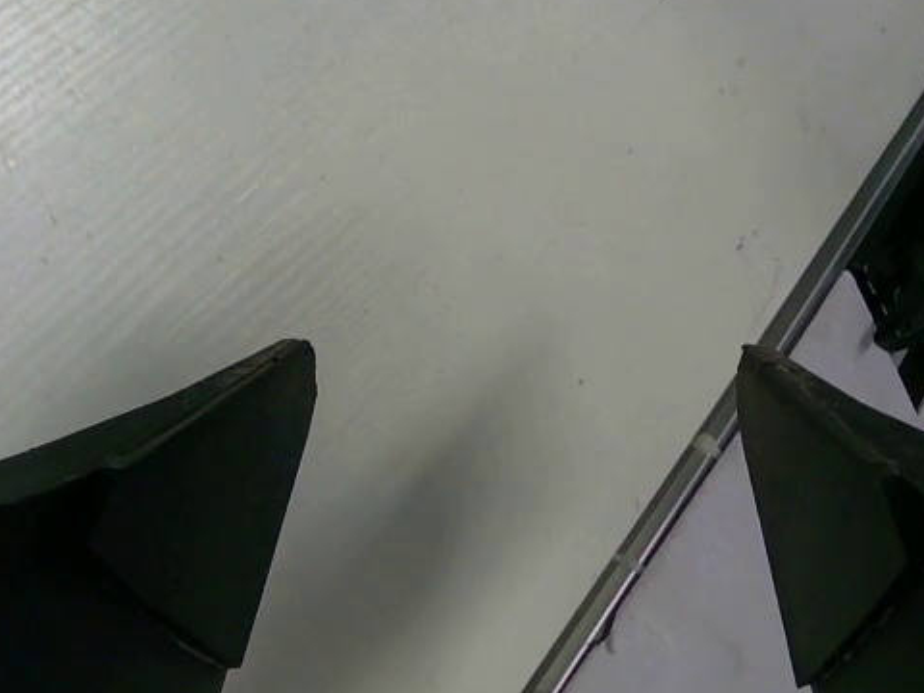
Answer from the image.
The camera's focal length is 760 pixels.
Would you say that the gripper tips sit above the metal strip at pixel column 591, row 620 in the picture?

yes

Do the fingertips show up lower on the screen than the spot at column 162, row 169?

yes

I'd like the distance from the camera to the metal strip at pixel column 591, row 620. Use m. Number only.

0.312

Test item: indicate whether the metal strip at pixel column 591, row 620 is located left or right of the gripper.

right

